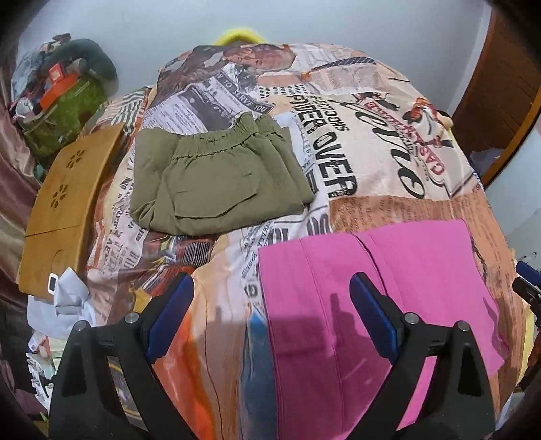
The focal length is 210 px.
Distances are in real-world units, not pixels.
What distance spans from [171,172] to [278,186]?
174 millimetres

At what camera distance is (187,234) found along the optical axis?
272mm

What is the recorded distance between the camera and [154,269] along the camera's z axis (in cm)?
23.4

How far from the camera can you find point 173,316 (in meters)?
0.081

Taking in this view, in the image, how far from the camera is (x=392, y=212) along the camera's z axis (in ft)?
0.824

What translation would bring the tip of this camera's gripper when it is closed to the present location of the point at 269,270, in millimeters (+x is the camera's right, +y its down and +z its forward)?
(-1, 11, 47)

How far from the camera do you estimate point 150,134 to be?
311 millimetres

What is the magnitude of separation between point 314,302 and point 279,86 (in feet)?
1.617

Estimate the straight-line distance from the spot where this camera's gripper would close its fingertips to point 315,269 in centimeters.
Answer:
5.8

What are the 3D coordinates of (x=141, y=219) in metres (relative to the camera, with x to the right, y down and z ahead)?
(-0.187, 0.002, 0.258)

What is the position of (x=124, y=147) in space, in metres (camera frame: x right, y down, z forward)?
(-0.462, -0.224, 0.505)

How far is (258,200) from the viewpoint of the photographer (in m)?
0.267

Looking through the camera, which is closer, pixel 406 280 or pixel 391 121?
pixel 406 280

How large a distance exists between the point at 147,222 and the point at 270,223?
17.6 centimetres

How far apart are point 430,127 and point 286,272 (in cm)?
42.4

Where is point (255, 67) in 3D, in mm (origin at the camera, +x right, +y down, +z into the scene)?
(-43, -402, 450)

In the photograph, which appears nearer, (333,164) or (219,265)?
(219,265)

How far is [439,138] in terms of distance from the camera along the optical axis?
30.0 cm

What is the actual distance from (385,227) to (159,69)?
2.366 ft

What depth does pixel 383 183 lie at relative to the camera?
0.252 metres

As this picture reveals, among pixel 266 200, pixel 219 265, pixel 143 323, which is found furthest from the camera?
pixel 266 200

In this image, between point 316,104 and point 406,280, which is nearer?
point 406,280

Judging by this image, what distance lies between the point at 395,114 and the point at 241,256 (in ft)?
1.502

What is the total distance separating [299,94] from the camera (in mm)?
434

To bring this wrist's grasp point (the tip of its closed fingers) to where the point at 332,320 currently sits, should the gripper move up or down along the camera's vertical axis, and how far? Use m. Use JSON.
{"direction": "down", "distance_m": 0.042}

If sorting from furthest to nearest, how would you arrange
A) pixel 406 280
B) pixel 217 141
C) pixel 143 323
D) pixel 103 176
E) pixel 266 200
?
pixel 103 176 → pixel 217 141 → pixel 266 200 → pixel 406 280 → pixel 143 323

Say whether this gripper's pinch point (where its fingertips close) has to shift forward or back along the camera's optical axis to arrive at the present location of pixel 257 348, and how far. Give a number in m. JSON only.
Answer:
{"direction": "forward", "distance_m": 0.027}
